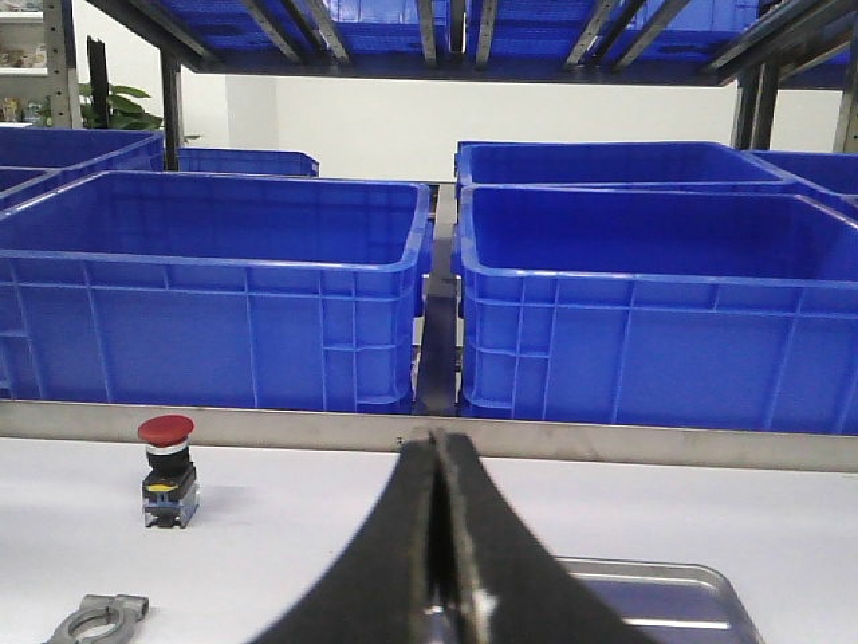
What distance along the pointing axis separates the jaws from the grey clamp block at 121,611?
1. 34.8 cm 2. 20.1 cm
2
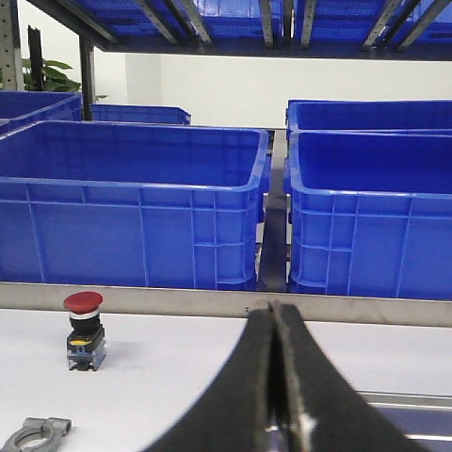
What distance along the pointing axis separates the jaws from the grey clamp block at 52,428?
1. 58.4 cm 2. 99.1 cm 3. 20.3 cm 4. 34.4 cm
3
